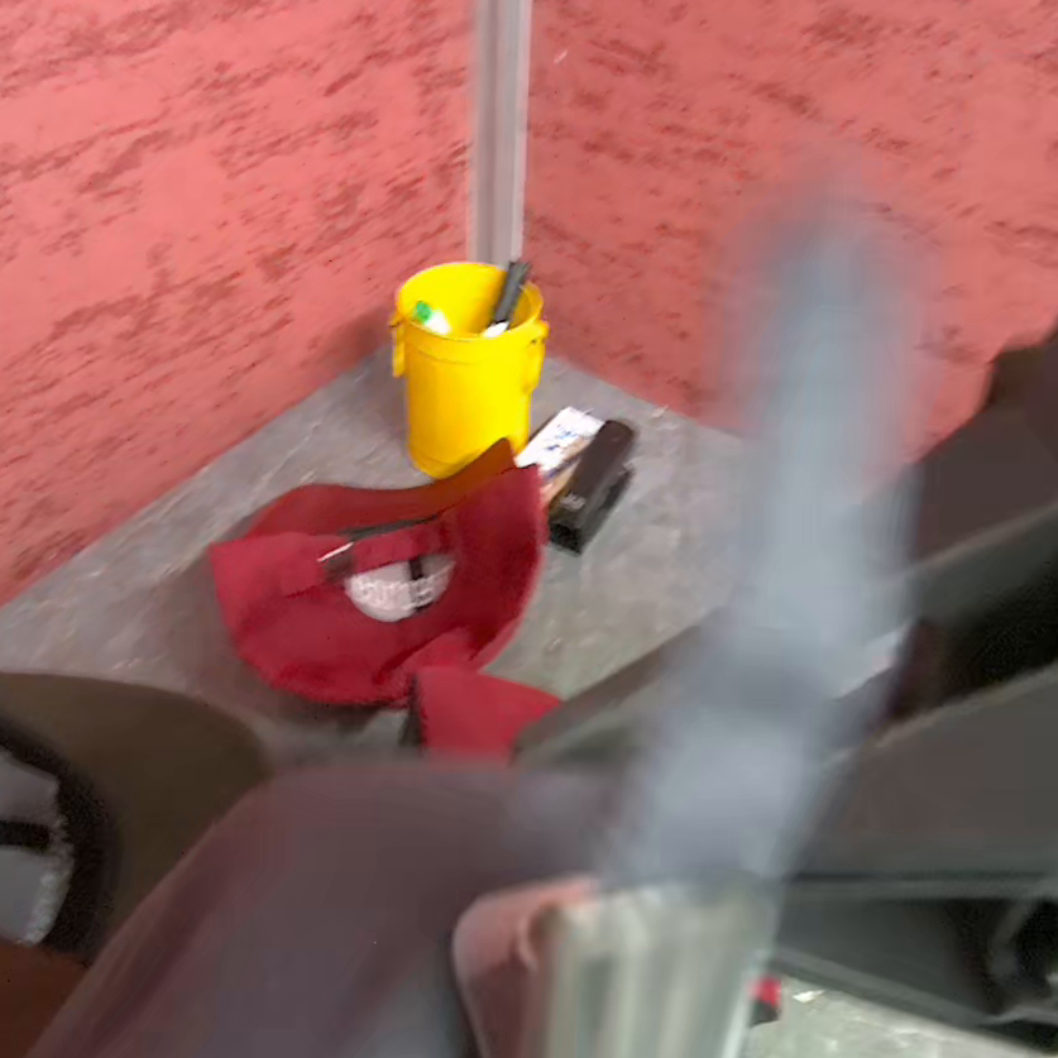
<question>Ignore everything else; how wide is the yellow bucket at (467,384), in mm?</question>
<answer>105 mm</answer>
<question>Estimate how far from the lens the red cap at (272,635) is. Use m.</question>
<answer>0.486 m</answer>
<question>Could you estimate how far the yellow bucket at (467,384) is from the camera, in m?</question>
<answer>0.593 m</answer>
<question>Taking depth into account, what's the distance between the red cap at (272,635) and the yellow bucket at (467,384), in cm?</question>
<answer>22.0 cm</answer>
